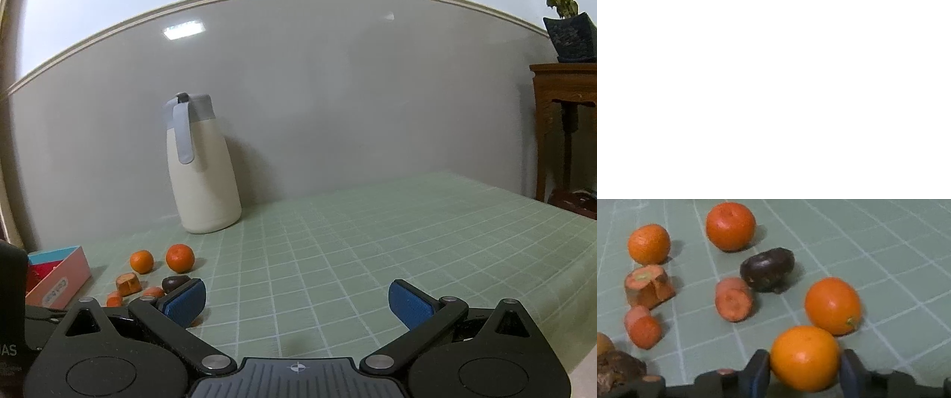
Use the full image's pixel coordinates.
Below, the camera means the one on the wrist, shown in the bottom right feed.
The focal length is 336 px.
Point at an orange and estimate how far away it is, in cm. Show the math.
Position in the image: (805, 357)
Opposite edges: (800, 391), (810, 325)
Apparent size = sqrt((810 - 800)**2 + (391 - 325)**2) = 67 px
Physical size ~ 3.0 cm
Distance from the camera = focal length * physical size / apparent size = 336 * 3.0 / 67 = 15.0 cm
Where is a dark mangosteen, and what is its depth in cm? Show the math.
Position in the image: (767, 269)
Opposite edges: (743, 280), (795, 263)
Apparent size = sqrt((795 - 743)**2 + (280 - 263)**2) = 55 px
Physical size ~ 3.4 cm
Distance from the camera = focal length * physical size / apparent size = 336 * 3.4 / 55 = 20.8 cm
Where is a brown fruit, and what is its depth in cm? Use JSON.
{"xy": [610, 372], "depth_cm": 14.2}
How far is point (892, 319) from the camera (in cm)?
18.9
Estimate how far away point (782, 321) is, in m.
0.20
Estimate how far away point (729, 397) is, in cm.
9.7
